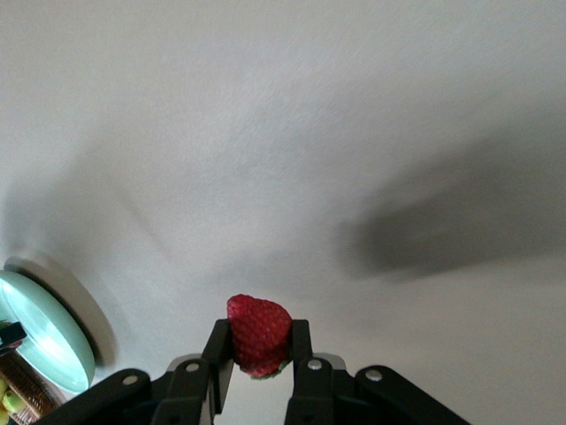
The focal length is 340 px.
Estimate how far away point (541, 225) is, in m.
0.145
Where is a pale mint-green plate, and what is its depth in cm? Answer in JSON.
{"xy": [56, 347], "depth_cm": 44.9}
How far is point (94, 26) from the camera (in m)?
0.201
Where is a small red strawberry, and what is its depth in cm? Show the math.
Pixel: (260, 323)
Opposite edges: (259, 299), (259, 377)
Span in pixels = 377 − 299 = 78 px
Real span ≈ 3.2 cm
Depth = focal length × real span ÷ span in pixels = 340 × 3.2 ÷ 78 = 13.9 cm
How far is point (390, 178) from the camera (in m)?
0.165
